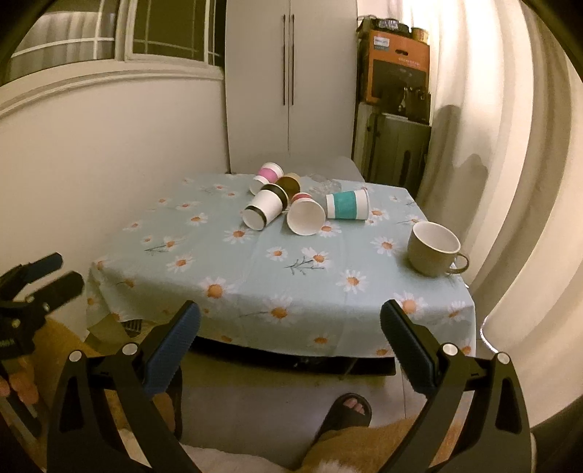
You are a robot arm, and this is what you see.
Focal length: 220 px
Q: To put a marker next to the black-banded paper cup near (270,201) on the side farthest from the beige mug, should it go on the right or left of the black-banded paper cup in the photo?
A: left
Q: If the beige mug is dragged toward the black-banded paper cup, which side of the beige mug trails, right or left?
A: right
